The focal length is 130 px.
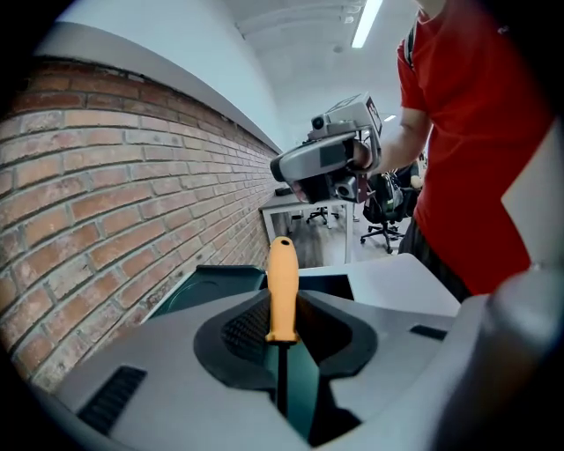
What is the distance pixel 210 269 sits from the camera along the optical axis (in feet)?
0.682

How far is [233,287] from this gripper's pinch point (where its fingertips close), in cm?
10.6

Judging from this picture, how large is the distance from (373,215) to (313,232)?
3.768ft

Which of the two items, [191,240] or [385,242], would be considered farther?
[385,242]

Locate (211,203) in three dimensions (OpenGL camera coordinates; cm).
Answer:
(-33.6, 10.4, -58.4)

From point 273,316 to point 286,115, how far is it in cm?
334.3

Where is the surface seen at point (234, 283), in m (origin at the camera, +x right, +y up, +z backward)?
(-0.071, -0.086, -0.181)

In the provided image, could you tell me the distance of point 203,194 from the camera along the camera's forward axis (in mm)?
533

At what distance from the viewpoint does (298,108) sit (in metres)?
2.278

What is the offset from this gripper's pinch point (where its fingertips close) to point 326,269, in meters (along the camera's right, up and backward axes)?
(0.091, -0.049, -0.175)

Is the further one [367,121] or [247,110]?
[247,110]

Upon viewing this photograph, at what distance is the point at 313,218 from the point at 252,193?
2.168 metres

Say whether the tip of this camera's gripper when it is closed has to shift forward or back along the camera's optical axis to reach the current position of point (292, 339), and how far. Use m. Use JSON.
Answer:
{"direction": "back", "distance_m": 0.029}

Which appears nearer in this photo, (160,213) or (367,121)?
(367,121)

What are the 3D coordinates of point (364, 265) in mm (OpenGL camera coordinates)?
(178, -89, -259)

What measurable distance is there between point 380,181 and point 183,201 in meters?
1.691

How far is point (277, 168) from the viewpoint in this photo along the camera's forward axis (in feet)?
0.378

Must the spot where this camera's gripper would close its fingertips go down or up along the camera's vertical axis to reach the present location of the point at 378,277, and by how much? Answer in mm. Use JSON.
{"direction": "down", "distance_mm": 50}

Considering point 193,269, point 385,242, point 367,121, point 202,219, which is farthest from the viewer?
point 385,242

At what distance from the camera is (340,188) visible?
185mm

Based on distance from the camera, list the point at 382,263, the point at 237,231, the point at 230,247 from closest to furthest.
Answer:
the point at 382,263
the point at 230,247
the point at 237,231

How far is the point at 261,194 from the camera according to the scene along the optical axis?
127.2 centimetres

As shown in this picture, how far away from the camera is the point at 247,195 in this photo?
0.968m

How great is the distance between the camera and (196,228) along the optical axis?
1.563ft

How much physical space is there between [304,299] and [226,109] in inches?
37.03

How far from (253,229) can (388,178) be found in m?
1.503

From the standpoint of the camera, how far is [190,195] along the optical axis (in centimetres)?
46.3
